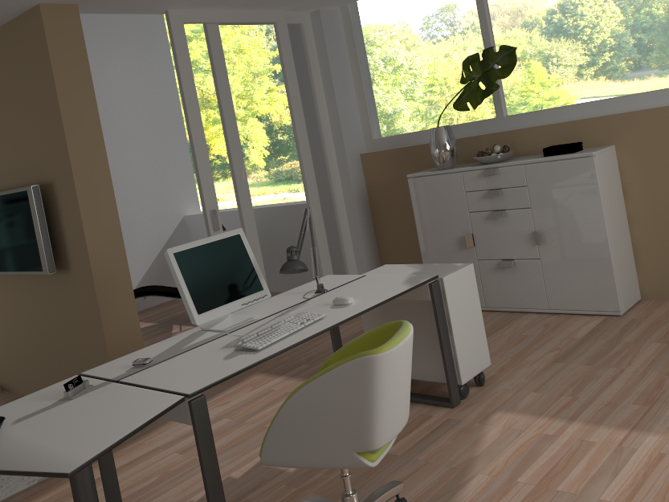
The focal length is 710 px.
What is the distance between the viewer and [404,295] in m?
3.84

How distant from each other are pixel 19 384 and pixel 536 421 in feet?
12.9

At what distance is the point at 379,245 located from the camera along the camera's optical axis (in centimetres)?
646

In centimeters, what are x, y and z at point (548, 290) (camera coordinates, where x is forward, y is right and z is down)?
(502, 150, 27)

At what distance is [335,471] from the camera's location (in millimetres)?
3375

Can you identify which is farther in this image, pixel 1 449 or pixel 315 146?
pixel 315 146

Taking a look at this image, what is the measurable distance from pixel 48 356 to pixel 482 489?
3.36 meters

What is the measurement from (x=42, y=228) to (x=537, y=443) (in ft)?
10.5

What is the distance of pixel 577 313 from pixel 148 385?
3181 mm

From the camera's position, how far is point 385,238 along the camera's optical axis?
639 cm

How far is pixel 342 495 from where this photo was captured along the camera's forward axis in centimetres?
265

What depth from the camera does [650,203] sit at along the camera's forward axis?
4.76 m

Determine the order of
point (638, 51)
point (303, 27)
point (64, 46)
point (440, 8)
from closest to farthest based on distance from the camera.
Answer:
point (64, 46) < point (638, 51) < point (440, 8) < point (303, 27)

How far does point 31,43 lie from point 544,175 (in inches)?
137

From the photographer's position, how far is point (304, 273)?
19.5 ft

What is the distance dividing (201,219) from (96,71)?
6.59 feet

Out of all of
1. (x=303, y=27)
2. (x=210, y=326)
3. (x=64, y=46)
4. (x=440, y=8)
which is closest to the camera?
(x=210, y=326)

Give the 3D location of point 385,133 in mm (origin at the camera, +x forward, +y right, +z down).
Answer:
(6233, 452, -1045)

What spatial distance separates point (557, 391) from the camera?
3.77 m

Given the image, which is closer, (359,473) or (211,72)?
(359,473)

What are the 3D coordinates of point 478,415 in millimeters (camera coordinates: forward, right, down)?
(3667, 718, 812)

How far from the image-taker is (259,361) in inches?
112

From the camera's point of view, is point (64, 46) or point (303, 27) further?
point (303, 27)
